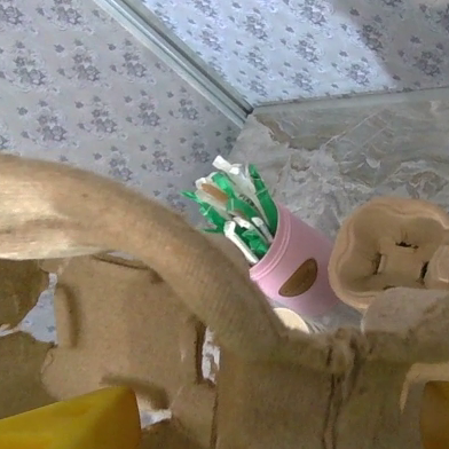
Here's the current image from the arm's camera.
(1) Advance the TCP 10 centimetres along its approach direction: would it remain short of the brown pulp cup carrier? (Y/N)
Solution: Y.
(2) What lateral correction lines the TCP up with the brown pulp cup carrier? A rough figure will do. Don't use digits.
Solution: Right by twelve centimetres.
